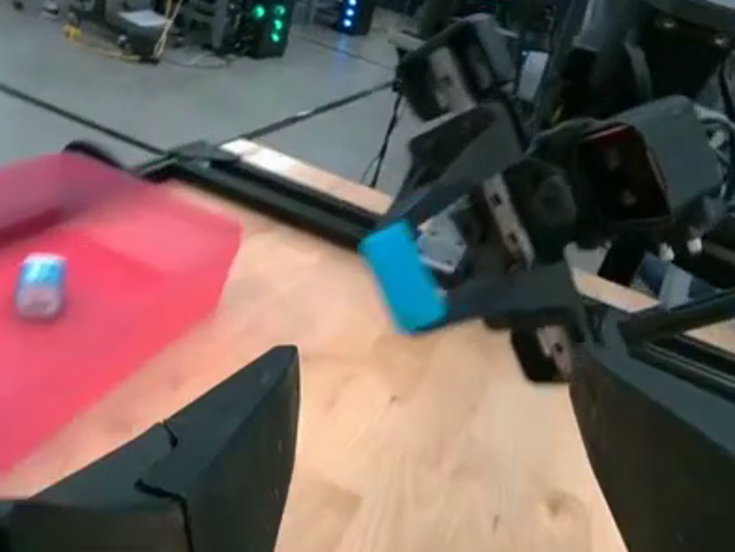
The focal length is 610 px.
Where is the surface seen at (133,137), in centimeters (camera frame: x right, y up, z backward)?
(-109.0, 64.7, -282.1)

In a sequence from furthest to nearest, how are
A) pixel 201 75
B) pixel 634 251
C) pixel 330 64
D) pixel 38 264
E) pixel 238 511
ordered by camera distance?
pixel 330 64 → pixel 201 75 → pixel 634 251 → pixel 38 264 → pixel 238 511

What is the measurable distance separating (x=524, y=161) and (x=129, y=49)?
4.187 metres

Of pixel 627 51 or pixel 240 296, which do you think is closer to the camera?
pixel 627 51

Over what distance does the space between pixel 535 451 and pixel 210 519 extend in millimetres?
408

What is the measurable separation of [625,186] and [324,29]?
19.126ft

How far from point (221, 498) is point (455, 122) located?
0.731 feet

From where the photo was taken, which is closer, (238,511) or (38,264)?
(238,511)

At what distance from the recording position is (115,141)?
2.766m

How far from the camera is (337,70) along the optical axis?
16.131 feet

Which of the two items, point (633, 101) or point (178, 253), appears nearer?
point (633, 101)

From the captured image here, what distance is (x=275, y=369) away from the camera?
3.71 inches

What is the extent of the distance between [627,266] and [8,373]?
69.7 cm

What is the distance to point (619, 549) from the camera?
37.8cm

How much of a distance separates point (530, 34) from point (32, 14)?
433.8 cm

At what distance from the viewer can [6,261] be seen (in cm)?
47.4

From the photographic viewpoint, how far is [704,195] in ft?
0.825

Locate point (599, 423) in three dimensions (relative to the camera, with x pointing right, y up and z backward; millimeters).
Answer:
(36, -23, -95)

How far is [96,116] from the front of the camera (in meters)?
2.911

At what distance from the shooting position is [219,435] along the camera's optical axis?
73 millimetres

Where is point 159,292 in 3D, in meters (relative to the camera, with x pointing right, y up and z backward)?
(-0.132, -0.010, -0.389)

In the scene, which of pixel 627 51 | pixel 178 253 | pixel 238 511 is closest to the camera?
pixel 238 511

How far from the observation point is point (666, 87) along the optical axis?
0.972 ft
